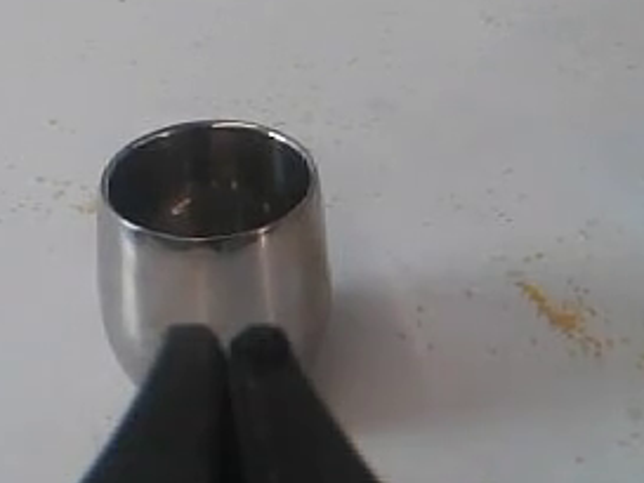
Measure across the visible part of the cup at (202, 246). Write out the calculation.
Physical size ≈ 6.8 cm
Opposite edges: (97, 259), (325, 232)
Size in the image = √((325 − 97)² + (259 − 232)²) = 230 px
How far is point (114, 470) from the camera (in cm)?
8.7
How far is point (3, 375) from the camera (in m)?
0.389
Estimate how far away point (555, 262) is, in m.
0.426
